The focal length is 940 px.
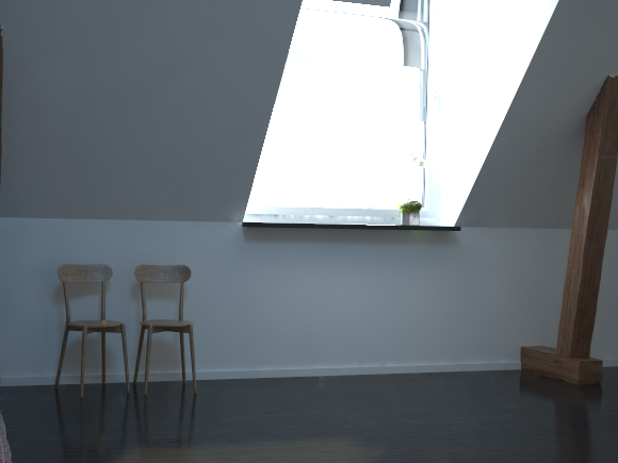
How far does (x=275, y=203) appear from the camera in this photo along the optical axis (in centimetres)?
600

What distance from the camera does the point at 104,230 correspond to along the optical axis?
17.8ft

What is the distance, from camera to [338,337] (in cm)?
594

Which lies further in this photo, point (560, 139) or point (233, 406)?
point (560, 139)

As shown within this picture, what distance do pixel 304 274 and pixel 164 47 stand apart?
1.77 metres

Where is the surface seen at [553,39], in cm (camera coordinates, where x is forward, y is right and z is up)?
(539, 136, 107)

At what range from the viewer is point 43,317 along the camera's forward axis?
17.4 feet

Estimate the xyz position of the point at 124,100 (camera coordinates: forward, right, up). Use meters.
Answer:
(4.91, -0.97, 0.68)

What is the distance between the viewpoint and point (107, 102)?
192 inches

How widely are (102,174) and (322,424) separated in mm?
1864

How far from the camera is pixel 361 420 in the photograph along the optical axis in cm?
459

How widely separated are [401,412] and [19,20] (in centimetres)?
270

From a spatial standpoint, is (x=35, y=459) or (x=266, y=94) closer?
(x=35, y=459)

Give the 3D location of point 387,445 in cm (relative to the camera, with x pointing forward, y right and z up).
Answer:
(410, 34, -93)

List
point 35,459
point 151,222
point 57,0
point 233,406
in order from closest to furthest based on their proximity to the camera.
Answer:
1. point 35,459
2. point 57,0
3. point 233,406
4. point 151,222

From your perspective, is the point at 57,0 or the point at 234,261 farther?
the point at 234,261

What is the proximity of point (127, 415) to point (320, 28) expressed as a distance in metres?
8.15

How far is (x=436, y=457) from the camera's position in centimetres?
392

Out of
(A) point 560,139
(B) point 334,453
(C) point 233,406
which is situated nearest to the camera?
(B) point 334,453

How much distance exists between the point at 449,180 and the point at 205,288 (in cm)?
181

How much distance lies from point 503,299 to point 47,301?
2.98 metres

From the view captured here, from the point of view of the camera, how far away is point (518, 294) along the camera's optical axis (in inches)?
252

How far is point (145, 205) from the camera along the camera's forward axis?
17.8 ft
